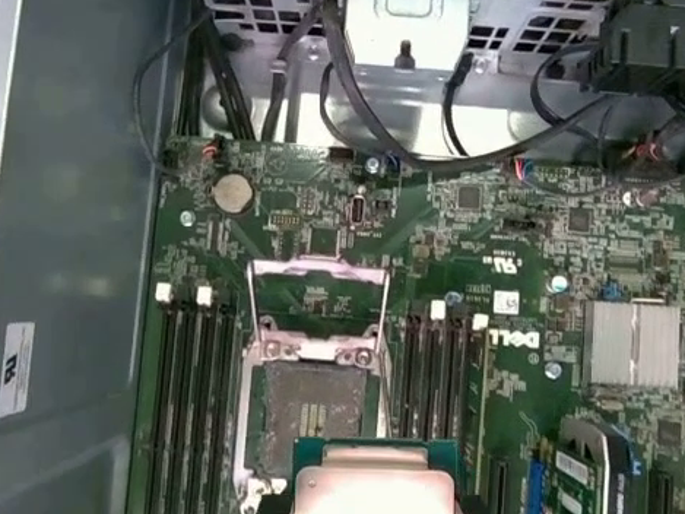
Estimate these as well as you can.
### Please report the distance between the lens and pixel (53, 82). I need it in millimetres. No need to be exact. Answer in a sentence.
The image puts pixel (53, 82) at a depth of 195 millimeters.

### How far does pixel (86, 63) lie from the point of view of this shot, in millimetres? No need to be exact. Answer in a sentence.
The estimated depth of pixel (86, 63) from the camera is 220 millimeters.

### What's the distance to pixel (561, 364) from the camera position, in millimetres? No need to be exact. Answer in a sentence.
Pixel (561, 364) sits 294 millimeters from the camera.

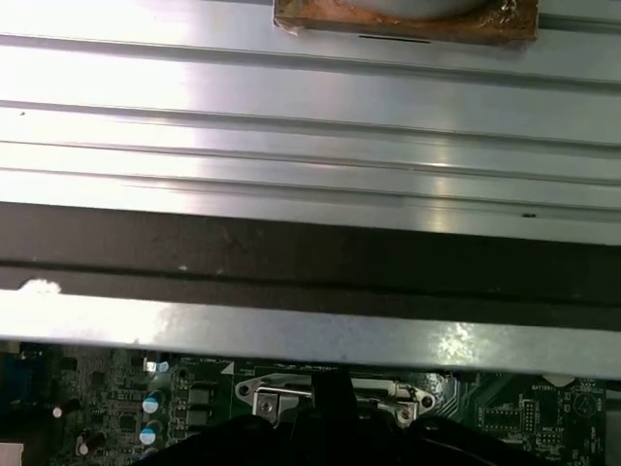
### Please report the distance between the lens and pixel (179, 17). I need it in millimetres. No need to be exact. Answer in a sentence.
The image puts pixel (179, 17) at a depth of 232 millimeters.

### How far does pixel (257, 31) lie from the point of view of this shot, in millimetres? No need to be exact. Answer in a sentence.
The estimated depth of pixel (257, 31) from the camera is 232 millimeters.

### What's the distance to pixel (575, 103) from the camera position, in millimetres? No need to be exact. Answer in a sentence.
Pixel (575, 103) sits 240 millimeters from the camera.

